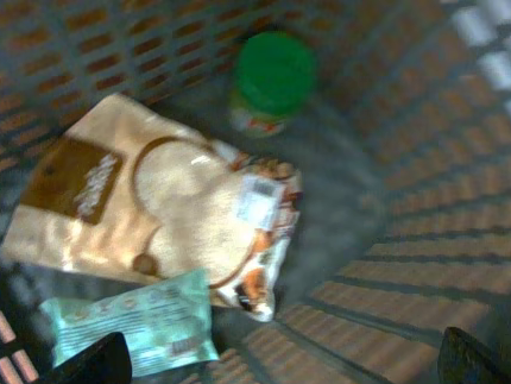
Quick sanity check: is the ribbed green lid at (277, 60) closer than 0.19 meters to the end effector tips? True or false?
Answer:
False.
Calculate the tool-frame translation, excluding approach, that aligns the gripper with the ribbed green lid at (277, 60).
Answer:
0.008 meters left and 0.046 meters up.
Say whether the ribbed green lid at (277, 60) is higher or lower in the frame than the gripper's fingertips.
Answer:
Higher.
